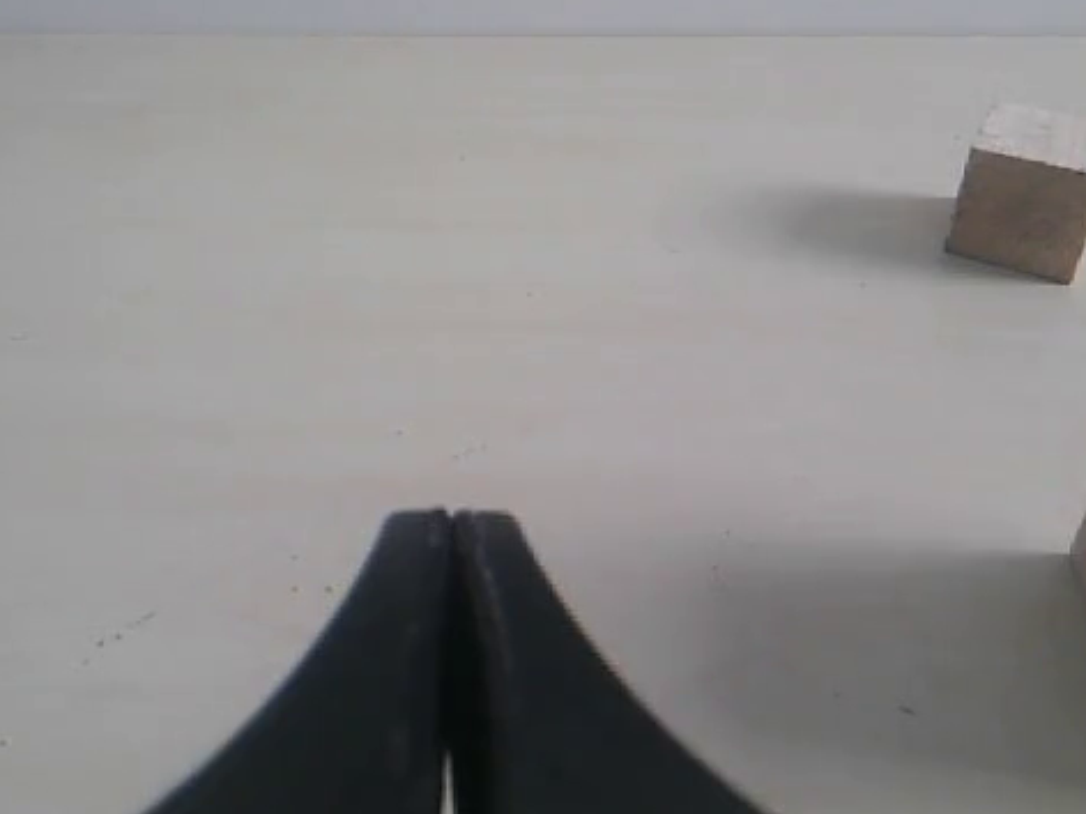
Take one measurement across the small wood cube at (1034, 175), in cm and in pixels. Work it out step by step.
Actual size ≈ 6.4 cm
Endpoints: (1010, 266), (1052, 113)
Size in the image = √((1052 - 1010)² + (266 - 113)²) = 159 px
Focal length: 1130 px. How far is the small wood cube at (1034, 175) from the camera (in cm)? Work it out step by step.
Depth = focal length × actual size / size in the image = 1130 × 6.4 / 159 = 45.5 cm
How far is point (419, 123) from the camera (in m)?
0.582
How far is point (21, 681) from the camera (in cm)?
31.4
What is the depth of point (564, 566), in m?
0.343
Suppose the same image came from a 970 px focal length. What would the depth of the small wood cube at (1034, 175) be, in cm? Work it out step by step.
Depth = focal length × actual size / size in the image = 970 × 6.4 / 159 = 39.0 cm
